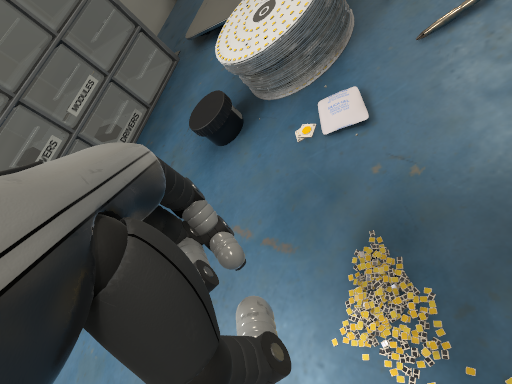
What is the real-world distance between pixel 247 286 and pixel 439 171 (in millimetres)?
148

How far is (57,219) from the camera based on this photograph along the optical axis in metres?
0.068

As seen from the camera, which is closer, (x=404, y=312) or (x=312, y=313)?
(x=404, y=312)

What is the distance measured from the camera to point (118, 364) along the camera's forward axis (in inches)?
11.54

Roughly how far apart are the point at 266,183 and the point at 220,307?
0.105 meters

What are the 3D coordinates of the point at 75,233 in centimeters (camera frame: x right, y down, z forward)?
(-3.7, 0.9, 7.0)

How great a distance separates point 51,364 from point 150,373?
0.030 metres

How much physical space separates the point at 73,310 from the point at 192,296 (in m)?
0.030

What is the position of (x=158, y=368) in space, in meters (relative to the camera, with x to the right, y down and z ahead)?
(-0.025, 0.044, 0.085)

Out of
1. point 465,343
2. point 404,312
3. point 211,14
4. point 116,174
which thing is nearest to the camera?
point 116,174

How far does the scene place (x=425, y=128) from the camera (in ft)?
0.712

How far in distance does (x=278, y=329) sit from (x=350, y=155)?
0.425 ft

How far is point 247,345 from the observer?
0.373ft

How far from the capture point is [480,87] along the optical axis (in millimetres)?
207

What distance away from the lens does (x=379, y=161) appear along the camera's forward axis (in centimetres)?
22.7

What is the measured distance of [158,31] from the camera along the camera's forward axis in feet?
2.384

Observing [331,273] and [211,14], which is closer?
[331,273]

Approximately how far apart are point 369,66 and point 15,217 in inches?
10.84

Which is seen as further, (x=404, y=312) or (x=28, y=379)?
(x=404, y=312)

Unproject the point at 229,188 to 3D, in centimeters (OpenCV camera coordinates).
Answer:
(-2.5, -0.3, 31.4)

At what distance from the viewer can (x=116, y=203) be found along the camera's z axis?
0.091m

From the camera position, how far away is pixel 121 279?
77mm

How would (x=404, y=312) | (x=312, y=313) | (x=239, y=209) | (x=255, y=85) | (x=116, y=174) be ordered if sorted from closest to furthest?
1. (x=116, y=174)
2. (x=404, y=312)
3. (x=312, y=313)
4. (x=239, y=209)
5. (x=255, y=85)
